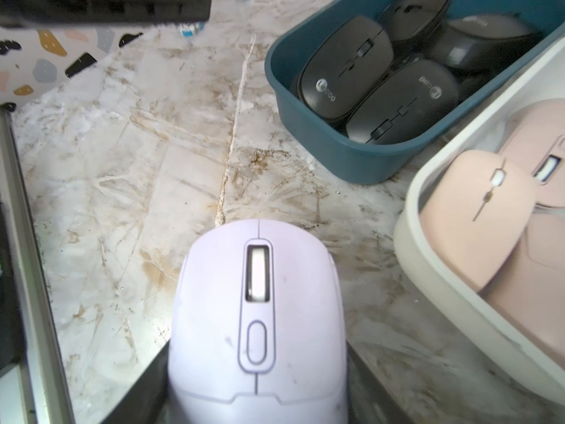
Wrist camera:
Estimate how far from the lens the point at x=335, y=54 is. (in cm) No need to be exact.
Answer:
20 centimetres
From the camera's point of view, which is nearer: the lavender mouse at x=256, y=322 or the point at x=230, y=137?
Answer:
the lavender mouse at x=256, y=322
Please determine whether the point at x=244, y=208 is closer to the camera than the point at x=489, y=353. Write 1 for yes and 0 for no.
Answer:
0
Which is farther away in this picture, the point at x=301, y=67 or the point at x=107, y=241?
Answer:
the point at x=301, y=67
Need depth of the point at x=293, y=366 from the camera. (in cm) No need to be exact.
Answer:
7 centimetres
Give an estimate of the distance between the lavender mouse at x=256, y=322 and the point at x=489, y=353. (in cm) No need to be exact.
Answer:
18 centimetres
